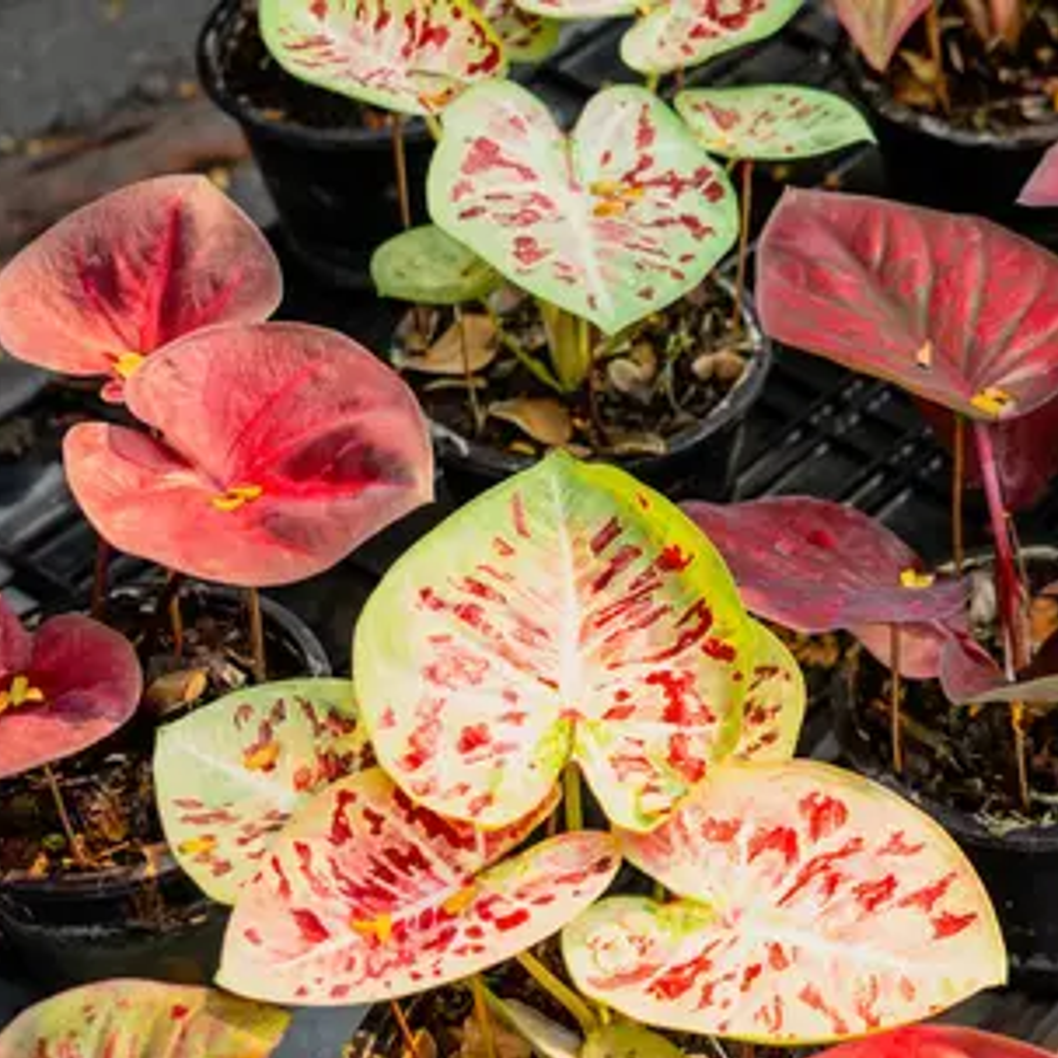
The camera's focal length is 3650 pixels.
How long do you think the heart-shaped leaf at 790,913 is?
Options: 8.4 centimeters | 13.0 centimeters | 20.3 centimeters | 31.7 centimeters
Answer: 13.0 centimeters
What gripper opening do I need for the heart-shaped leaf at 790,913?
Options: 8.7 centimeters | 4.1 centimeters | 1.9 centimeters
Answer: 8.7 centimeters
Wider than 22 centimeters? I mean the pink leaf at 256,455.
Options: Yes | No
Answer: No
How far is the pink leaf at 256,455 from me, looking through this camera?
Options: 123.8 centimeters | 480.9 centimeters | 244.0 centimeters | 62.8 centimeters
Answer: 123.8 centimeters
